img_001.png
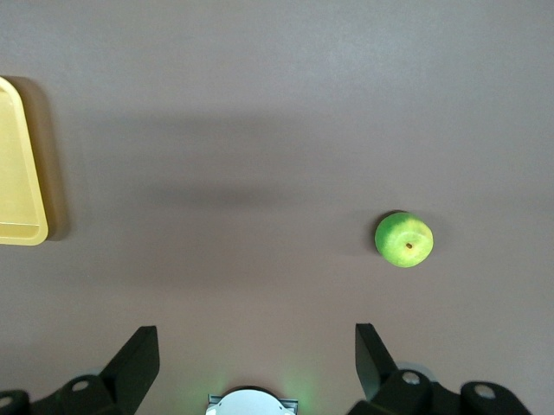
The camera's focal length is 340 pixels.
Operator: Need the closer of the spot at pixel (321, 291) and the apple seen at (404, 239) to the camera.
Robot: It's the apple seen at (404, 239).
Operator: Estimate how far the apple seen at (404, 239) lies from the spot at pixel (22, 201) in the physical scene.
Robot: 611 mm
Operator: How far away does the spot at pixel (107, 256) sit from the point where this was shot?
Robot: Maybe 582 mm.
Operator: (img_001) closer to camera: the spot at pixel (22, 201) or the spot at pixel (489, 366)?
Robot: Looks like the spot at pixel (22, 201).
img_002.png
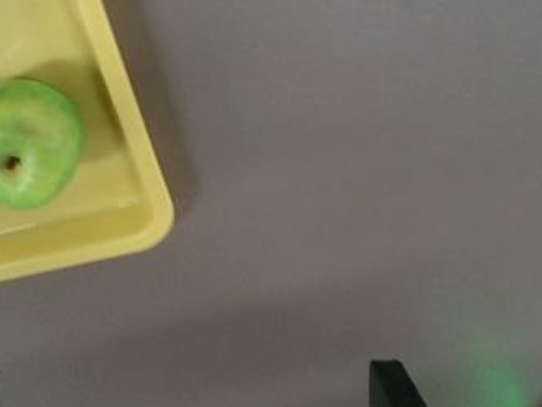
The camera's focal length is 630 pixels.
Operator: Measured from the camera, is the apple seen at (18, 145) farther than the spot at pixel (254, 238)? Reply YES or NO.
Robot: NO
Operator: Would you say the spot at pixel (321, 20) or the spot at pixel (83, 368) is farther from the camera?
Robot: The spot at pixel (83, 368) is more distant.
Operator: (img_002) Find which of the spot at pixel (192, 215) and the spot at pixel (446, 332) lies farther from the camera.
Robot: The spot at pixel (446, 332) lies farther out.
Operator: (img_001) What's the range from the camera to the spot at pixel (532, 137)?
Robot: It's 481 mm away.
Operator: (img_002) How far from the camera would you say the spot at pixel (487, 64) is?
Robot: About 437 mm from the camera.
